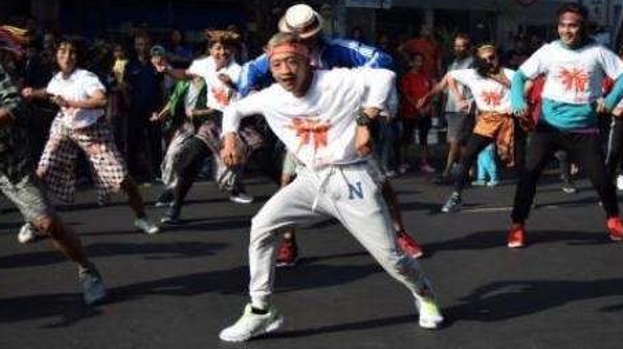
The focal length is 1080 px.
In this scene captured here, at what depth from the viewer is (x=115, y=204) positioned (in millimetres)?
11010

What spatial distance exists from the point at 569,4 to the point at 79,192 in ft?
19.9

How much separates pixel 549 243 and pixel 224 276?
2814 mm

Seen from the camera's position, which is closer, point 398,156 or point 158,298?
point 158,298

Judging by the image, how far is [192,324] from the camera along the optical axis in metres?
5.92

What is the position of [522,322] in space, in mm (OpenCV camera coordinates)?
(1164, 814, 5912)

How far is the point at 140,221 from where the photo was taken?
9180 millimetres

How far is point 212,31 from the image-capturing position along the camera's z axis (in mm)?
9788

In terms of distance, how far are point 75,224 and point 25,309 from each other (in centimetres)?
345

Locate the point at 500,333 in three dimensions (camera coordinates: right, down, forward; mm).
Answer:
(996, 836, 5653)

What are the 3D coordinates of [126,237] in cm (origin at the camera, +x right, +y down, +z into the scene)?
(-152, 52, 888)

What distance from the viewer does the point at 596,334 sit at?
5607 millimetres

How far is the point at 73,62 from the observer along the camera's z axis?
9.09 m

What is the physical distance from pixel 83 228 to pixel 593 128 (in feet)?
14.5

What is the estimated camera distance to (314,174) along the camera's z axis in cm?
561

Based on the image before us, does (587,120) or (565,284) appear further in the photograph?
(587,120)

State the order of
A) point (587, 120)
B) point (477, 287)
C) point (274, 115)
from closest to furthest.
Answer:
1. point (274, 115)
2. point (477, 287)
3. point (587, 120)

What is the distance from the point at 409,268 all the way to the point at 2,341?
2142 mm

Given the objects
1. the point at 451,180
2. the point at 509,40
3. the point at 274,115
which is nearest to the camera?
the point at 274,115

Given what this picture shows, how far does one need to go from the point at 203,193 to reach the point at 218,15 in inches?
443

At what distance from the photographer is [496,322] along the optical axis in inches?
233

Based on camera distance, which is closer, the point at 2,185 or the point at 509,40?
the point at 2,185

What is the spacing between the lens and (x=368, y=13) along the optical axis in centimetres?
2637
